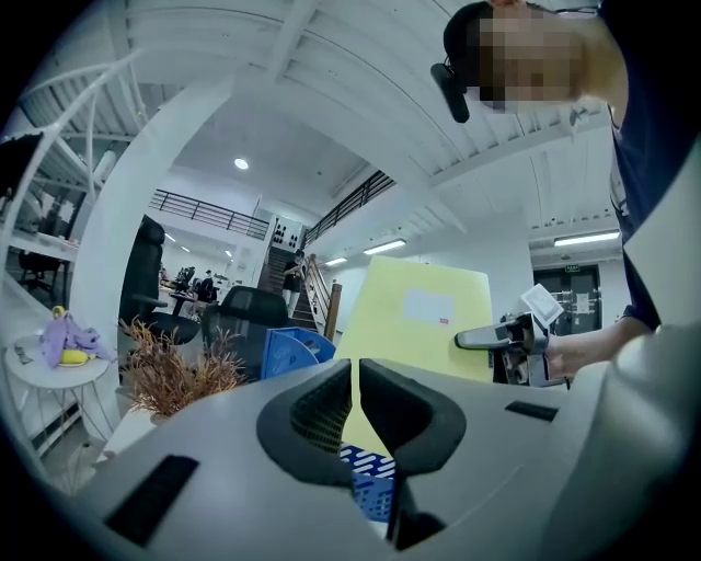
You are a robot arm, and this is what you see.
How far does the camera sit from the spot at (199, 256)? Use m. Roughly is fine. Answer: 4.6
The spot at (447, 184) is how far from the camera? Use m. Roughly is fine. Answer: 1.6
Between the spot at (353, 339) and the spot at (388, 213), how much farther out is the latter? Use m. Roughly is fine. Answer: 2.3
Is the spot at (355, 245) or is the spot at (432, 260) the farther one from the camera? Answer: spot at (355, 245)
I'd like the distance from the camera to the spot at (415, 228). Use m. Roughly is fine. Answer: 3.0
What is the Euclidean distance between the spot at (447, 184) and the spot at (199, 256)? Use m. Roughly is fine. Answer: 7.0
